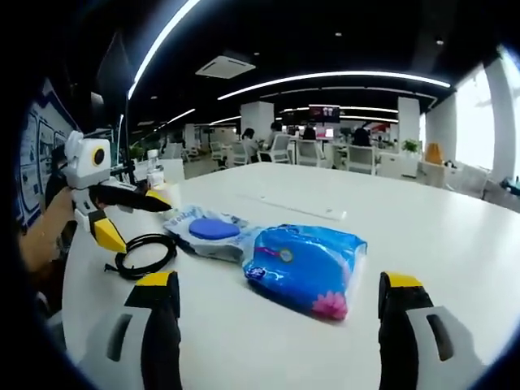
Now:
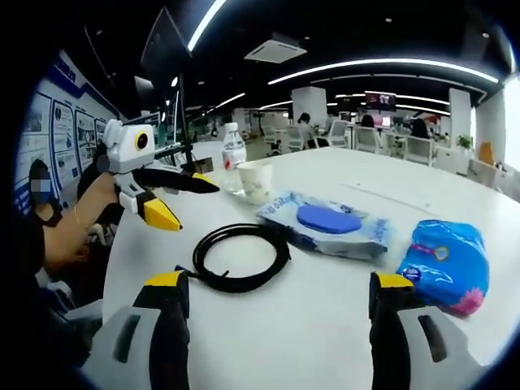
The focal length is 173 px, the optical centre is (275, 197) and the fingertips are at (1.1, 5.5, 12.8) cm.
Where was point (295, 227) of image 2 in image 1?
[181, 235]
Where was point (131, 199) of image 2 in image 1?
[84, 217]
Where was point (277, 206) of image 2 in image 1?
[179, 220]
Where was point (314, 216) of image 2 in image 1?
[201, 226]
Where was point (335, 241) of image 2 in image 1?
[204, 245]
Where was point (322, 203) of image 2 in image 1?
[215, 215]
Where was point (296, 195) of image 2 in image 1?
[197, 210]
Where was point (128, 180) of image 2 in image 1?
[84, 197]
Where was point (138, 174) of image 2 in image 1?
[94, 190]
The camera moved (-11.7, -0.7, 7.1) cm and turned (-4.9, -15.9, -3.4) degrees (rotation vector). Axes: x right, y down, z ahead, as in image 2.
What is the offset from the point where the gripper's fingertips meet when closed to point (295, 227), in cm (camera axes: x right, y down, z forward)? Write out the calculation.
Match in image 1: (181, 235)
Lens distortion: too large to triangulate
Depth by eye ≈ 24.4 cm
Right of the camera = (x − centre x) × depth / focal length = (295 − 275) × 24.4 / 173 = 2.8 cm
Down from the camera = (y − centre y) × depth / focal length = (227 − 197) × 24.4 / 173 = 4.2 cm
Offset = (right, down, depth) − fingertips = (2.8, 4.2, 24.4) − (1.1, 5.5, 12.8) = (1.7, -1.3, 11.6) cm
Is that point where the fingertips would close? no
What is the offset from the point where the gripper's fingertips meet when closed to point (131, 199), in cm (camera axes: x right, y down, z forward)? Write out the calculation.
Match in image 1: (84, 217)
Lens distortion: too large to triangulate
Depth by eye ≈ 15.0 cm
Right of the camera ≈ -17.0 cm
Down from the camera ≈ 0.2 cm
Offset = (right, down, depth) − fingertips = (-17.0, 0.2, 15.0) − (1.1, 5.5, 12.8) = (-18.1, -5.3, 2.2) cm
Is that point where the fingertips would close? no
